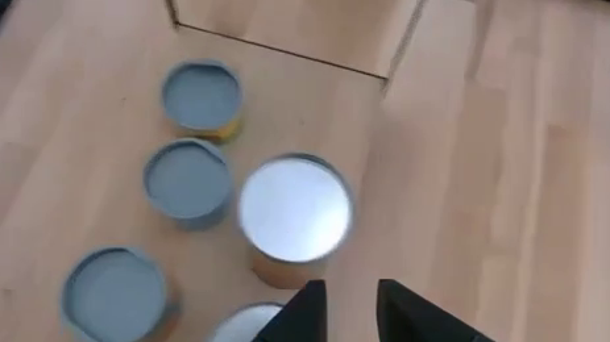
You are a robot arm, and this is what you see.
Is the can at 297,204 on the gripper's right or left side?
I'm going with left.
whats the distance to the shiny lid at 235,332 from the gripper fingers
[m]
I estimate 0.134 m.
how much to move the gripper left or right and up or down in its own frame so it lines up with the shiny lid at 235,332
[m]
It's 0.056 m left and 0.074 m down.
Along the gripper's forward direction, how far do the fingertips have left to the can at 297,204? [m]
0.142 m forward.
